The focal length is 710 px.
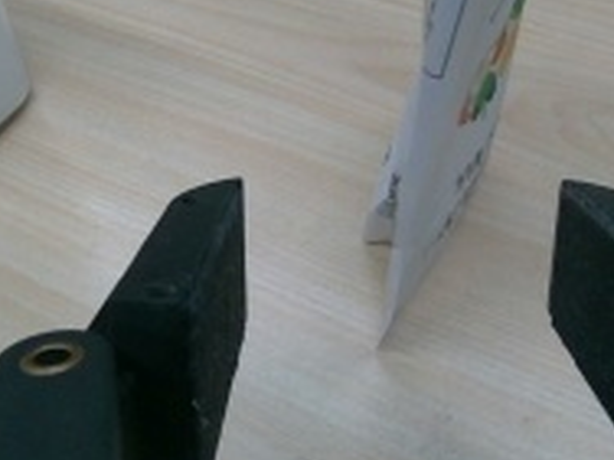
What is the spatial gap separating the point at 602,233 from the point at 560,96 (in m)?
0.19

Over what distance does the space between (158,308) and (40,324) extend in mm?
140

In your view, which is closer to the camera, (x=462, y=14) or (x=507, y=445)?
(x=462, y=14)

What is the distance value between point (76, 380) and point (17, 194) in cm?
18.1

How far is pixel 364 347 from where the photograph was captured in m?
0.19

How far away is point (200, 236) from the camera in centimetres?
8.6

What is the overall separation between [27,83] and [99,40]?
39 millimetres

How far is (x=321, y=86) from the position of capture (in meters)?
0.27

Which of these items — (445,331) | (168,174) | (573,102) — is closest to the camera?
(445,331)

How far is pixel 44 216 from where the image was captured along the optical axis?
0.735ft

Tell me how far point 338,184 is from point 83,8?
0.15 metres

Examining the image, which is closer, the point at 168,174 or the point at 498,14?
the point at 498,14

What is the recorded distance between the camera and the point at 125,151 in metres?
0.24

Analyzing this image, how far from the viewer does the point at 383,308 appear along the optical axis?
20.1cm

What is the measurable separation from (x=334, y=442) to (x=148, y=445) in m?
0.10

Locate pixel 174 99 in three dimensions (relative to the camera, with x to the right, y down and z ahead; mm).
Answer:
(-48, -48, 260)

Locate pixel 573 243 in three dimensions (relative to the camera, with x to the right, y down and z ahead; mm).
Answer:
(36, 2, 96)

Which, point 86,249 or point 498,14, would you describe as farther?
point 86,249

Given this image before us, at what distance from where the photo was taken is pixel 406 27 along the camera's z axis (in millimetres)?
289

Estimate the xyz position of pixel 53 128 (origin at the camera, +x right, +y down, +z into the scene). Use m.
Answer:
(-0.088, -0.036, 0.250)

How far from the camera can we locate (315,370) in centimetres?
18.9

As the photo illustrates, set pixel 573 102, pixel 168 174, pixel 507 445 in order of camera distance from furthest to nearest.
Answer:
pixel 573 102
pixel 168 174
pixel 507 445

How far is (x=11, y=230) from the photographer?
8.69 inches
